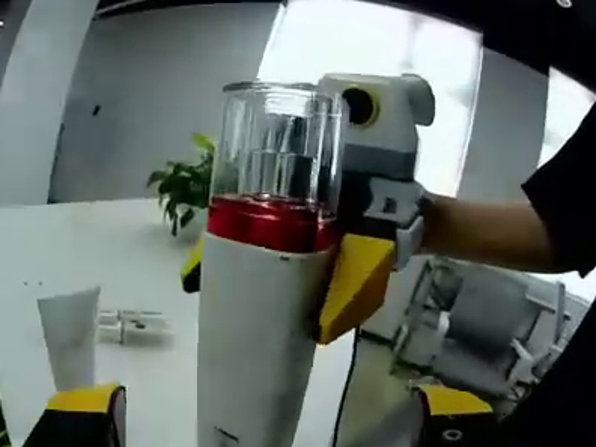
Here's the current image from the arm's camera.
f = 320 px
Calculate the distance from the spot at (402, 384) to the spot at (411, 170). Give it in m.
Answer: 2.20
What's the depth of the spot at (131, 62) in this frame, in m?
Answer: 2.72
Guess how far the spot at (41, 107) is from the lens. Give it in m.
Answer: 2.03
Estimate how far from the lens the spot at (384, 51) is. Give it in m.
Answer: 2.29
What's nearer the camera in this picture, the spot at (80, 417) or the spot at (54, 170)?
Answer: spot at (80, 417)
